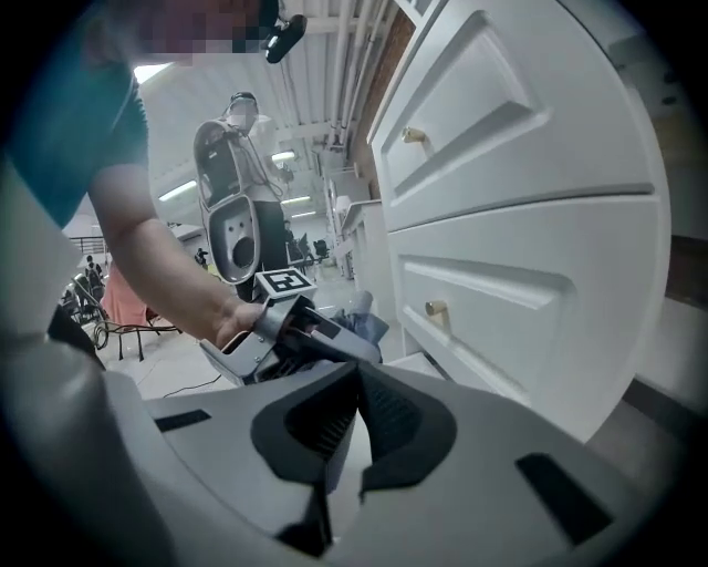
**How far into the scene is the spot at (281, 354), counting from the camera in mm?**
159 millimetres

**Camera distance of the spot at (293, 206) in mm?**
3810 millimetres

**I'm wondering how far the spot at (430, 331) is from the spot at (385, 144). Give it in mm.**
351 millimetres

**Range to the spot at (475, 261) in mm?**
148 millimetres

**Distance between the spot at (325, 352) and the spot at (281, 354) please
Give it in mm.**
47 millimetres

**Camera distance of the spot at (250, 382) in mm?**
131 millimetres

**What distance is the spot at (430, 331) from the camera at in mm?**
263 millimetres

